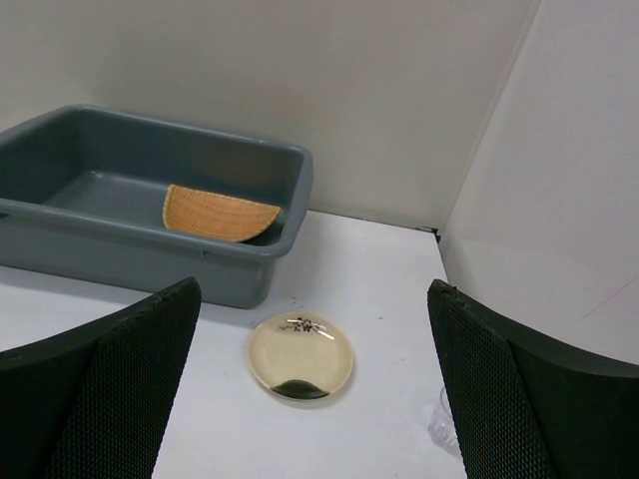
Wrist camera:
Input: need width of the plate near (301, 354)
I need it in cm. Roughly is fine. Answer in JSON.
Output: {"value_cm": 15}
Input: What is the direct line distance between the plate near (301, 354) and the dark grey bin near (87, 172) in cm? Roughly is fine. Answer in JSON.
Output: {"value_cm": 62}
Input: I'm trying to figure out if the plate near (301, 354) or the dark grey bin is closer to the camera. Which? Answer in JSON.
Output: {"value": "plate"}
